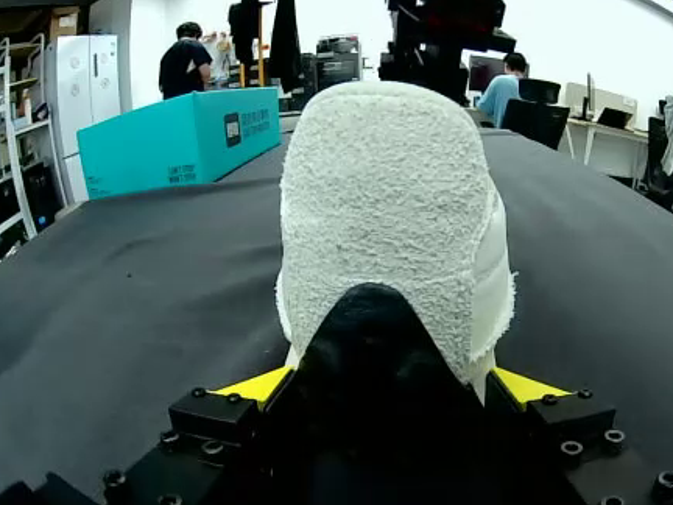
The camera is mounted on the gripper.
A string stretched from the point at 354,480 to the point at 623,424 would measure 0.11 m.
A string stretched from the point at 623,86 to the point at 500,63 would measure 1.58 m.
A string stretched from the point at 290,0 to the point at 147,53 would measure 1.94 m.
